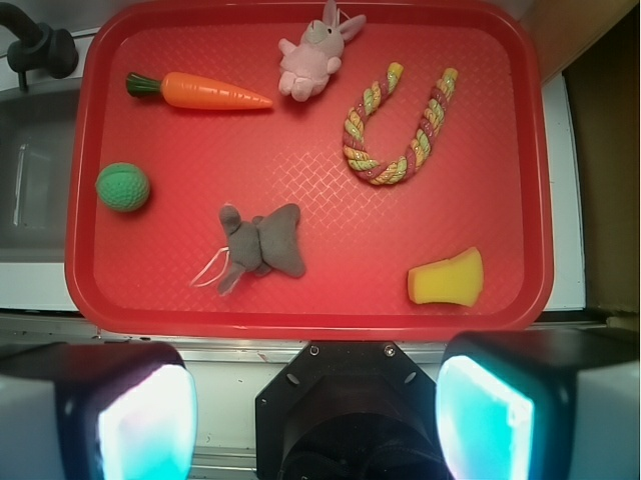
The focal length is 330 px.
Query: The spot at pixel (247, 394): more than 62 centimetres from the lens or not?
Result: No.
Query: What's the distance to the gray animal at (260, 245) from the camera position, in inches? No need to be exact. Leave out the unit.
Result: 10
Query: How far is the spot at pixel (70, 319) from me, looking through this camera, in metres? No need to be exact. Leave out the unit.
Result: 0.29
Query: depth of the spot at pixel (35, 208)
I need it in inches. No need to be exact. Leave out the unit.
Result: 12
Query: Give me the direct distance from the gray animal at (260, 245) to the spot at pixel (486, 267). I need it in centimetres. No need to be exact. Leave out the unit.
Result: 19
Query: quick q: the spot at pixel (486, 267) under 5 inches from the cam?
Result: No.
